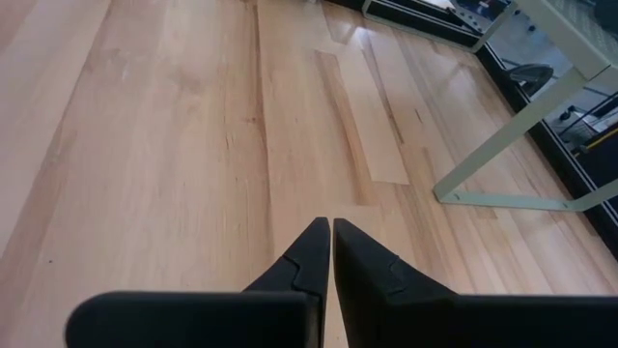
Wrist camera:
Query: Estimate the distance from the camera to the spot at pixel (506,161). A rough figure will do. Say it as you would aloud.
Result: Thirty-eight centimetres.
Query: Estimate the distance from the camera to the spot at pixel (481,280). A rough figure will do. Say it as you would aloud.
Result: Twenty-five centimetres.
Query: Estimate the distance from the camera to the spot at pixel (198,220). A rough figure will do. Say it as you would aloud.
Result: Twenty centimetres.
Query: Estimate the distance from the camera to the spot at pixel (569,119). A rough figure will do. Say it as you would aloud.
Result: Two hundred seventy-one centimetres.
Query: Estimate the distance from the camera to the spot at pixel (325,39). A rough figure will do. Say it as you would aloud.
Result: Thirty-eight centimetres.
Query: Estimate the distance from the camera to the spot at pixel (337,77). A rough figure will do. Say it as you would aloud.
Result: Thirty-five centimetres.
